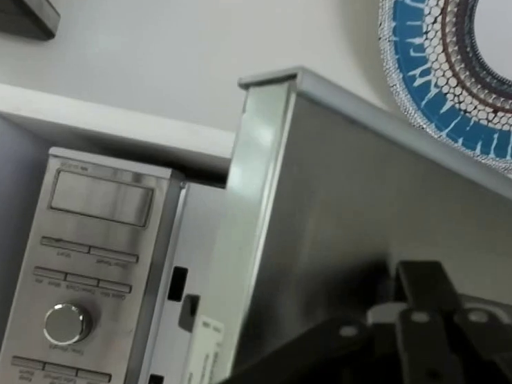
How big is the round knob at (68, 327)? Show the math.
Actual span ~ 2.8 cm
Edge pixels: (68, 303), (68, 344)
Apparent span = 344 - 303 = 41 px
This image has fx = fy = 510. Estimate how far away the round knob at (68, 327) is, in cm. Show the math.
Distance from the camera = focal length * actual span / apparent span = 510 * 2.8 / 41 = 34.8 cm
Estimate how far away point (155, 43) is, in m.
0.704
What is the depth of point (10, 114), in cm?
35.2
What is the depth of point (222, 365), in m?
0.150
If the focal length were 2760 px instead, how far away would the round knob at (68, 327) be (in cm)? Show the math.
Distance from the camera = focal length * actual span / apparent span = 2760 * 2.8 / 41 = 188.5 cm
